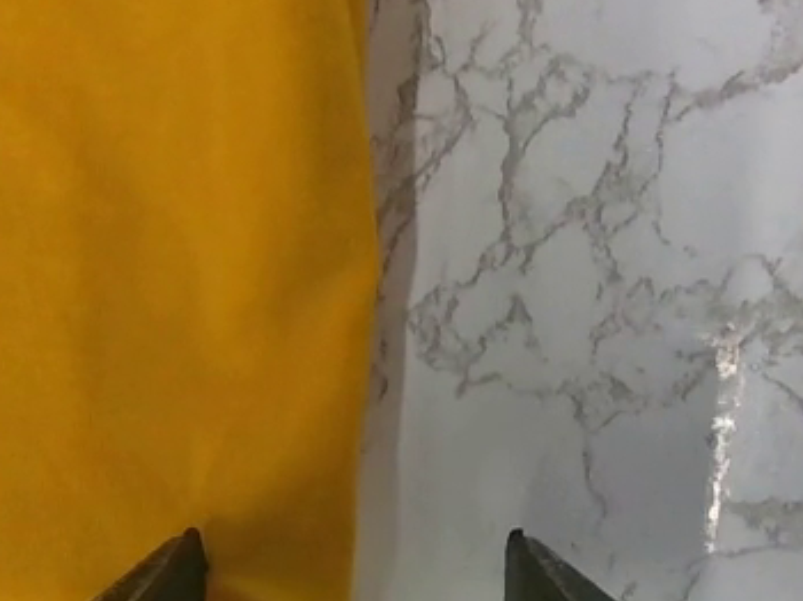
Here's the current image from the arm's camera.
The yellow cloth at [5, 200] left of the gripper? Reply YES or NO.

YES.

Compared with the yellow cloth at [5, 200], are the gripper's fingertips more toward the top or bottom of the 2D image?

Bottom.

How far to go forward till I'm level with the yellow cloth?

4.2cm.

